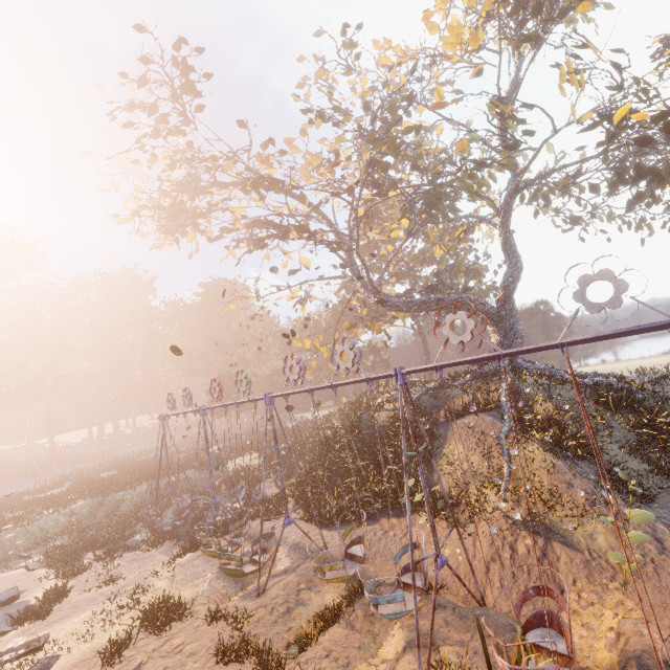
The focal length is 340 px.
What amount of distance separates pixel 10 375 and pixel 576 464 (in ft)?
226

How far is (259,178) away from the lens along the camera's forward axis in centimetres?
1852

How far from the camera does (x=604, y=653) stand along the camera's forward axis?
732cm

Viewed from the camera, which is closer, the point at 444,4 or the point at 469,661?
the point at 469,661

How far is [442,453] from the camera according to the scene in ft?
50.5

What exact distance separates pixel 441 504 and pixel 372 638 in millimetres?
4436

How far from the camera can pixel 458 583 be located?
33.9 feet

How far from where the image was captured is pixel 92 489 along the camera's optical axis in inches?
1049

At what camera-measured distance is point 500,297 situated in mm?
20812

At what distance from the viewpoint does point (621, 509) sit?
34.6 feet

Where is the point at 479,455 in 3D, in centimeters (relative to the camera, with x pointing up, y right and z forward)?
(-521, 625, 1444)

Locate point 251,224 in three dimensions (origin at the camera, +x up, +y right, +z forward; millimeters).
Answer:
(8088, -6094, 24531)

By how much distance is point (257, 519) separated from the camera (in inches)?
680

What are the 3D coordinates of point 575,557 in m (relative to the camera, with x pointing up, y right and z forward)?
(-6.30, 6.81, 9.49)

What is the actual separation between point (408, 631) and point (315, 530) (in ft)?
23.1

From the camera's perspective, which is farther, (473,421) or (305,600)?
(473,421)

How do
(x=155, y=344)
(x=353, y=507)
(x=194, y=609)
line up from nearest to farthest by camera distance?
(x=194, y=609) < (x=353, y=507) < (x=155, y=344)

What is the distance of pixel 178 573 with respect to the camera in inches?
519

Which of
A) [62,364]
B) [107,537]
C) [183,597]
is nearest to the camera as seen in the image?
[183,597]

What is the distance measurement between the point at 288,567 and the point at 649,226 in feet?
109

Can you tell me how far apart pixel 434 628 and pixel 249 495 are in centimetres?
1499

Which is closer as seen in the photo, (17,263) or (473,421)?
(473,421)

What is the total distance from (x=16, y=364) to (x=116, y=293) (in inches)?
929
